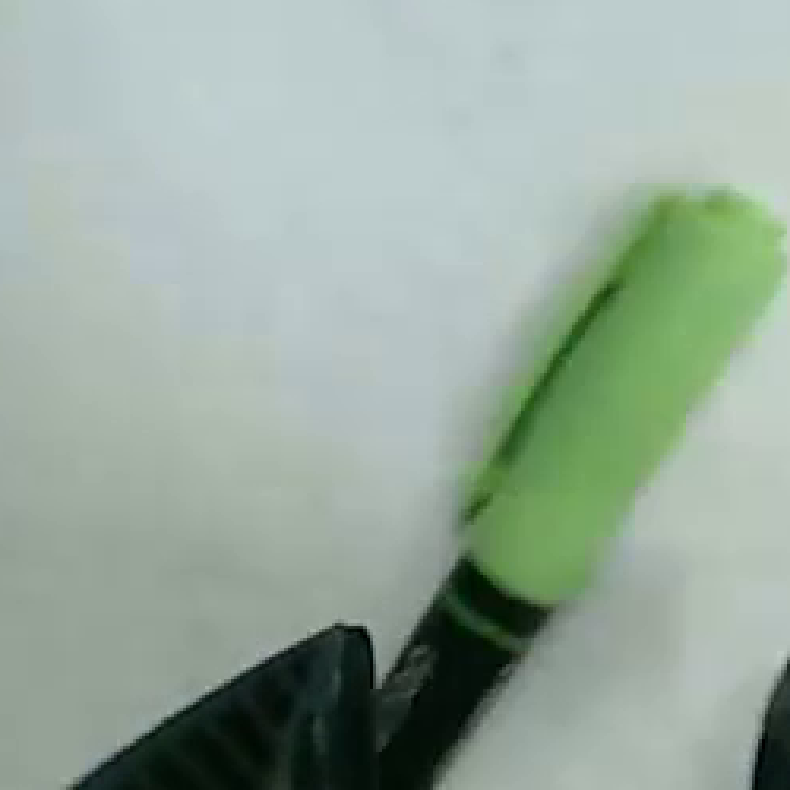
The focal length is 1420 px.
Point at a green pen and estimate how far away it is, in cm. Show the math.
Location: (646, 330)
Endpoints: (469, 481), (596, 564)
Size in the image = sqrt((596 - 469)^2 + (564 - 481)^2) = 152 px
Real size: about 1.7 cm
Distance = focal length * real size / size in the image = 1420 * 1.7 / 152 = 15.9 cm
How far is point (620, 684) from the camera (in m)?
0.164
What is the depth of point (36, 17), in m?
0.162
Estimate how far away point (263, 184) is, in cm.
16.1
